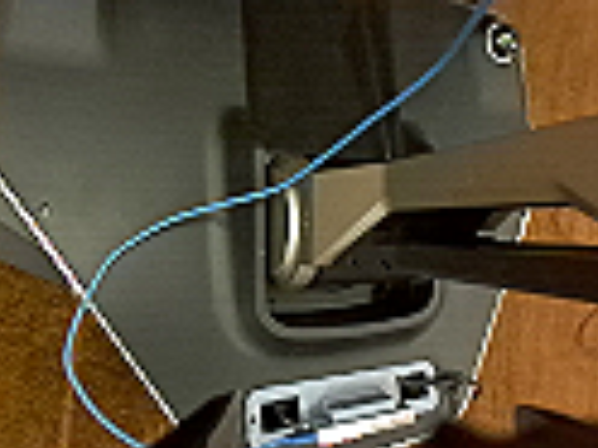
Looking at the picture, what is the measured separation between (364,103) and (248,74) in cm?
16.4

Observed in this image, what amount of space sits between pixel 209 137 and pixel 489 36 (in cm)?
41.8

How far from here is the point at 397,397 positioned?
18.77 inches

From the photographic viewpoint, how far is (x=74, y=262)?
0.368 m

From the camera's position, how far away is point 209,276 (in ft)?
1.332

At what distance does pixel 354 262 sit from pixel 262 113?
0.734 feet

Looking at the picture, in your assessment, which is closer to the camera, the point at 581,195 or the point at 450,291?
the point at 581,195

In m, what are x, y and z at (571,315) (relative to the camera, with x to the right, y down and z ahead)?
(0.738, 0.249, 1.175)

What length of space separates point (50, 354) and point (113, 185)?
38.2 centimetres

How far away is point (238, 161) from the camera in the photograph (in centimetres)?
42.6

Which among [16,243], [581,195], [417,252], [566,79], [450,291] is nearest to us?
[581,195]

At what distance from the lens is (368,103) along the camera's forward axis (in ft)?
1.789

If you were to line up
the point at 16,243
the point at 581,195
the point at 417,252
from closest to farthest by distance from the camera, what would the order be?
the point at 581,195 < the point at 417,252 < the point at 16,243

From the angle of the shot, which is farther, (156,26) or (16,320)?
(16,320)

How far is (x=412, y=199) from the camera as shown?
10.58 inches

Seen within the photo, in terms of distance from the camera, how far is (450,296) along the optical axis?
522mm

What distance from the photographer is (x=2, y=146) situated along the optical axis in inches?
14.27

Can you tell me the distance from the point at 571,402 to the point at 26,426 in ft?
4.130

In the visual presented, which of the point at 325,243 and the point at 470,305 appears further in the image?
the point at 470,305

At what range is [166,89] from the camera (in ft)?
1.359

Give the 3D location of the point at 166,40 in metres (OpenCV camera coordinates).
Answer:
(-0.127, -0.175, 0.421)

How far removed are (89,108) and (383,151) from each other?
32.5cm

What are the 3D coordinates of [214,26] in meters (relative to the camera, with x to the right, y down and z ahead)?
(-0.084, -0.198, 0.439)
